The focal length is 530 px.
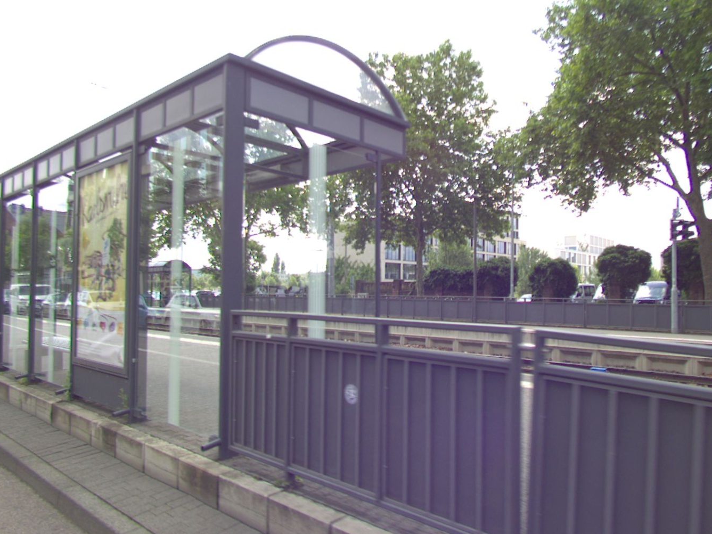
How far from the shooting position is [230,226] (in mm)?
3495

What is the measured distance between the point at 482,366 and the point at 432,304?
28099mm

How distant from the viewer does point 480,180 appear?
30.2 meters

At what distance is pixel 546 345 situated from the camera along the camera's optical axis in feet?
42.6

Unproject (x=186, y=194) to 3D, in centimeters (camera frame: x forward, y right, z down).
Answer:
(398, -123, -51)

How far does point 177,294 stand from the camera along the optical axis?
3.93 meters

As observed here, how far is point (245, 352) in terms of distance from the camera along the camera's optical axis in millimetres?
9367

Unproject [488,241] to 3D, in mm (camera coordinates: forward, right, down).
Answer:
(35690, 9045, -1669)

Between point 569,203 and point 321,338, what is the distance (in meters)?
20.8

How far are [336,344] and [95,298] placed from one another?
41.2 feet

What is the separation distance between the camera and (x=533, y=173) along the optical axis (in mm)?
23660

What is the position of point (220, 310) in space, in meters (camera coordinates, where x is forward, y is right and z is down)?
(3.41, -0.85, 0.27)

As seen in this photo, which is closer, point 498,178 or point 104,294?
point 104,294

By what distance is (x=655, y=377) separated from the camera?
10.3 meters

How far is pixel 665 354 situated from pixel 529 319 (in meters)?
6.91

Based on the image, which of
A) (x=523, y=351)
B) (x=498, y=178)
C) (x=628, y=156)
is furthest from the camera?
(x=498, y=178)

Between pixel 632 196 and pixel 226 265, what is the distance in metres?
32.4

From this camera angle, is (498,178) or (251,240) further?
(498,178)

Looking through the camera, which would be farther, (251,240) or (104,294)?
(104,294)

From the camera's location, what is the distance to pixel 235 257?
3532mm

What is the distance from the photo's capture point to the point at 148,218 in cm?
453

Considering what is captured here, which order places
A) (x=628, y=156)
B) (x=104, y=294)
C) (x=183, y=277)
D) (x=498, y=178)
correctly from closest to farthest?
(x=183, y=277) → (x=104, y=294) → (x=628, y=156) → (x=498, y=178)

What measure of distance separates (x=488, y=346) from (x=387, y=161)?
10106mm
